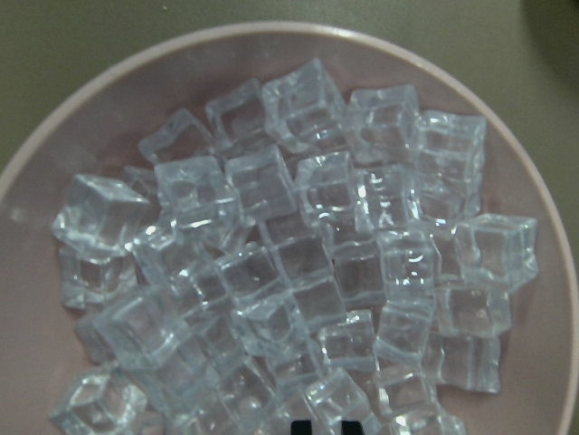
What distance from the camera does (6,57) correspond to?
8.09 inches

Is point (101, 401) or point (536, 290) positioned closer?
point (101, 401)

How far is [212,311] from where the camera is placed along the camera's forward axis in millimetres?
172

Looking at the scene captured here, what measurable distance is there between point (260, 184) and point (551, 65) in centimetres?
22.0

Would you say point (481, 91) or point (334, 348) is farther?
point (481, 91)

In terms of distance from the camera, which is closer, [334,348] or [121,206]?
[121,206]

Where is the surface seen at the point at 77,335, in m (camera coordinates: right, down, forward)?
(-0.081, 0.045, 0.159)

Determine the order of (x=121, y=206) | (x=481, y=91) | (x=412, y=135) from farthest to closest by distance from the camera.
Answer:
1. (x=481, y=91)
2. (x=412, y=135)
3. (x=121, y=206)

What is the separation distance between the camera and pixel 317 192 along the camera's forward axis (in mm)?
175

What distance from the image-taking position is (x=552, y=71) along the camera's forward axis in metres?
0.266

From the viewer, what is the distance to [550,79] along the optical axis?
26.6 cm

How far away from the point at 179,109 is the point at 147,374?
0.335ft

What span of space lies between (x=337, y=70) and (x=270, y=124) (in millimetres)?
35

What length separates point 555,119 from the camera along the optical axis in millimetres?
266

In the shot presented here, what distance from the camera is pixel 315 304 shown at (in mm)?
181

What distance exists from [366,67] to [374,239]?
7.1 centimetres

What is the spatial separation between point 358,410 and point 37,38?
23.5 cm

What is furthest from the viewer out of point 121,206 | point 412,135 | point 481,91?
point 481,91

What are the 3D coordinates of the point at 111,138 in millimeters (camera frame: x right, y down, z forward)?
(-63, -27, 147)

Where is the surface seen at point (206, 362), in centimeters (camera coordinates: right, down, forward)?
(-3.4, 6.0, 17.1)

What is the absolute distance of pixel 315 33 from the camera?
0.507 ft

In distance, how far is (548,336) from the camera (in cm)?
17.7

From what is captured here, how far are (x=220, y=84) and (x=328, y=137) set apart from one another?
1.86 inches
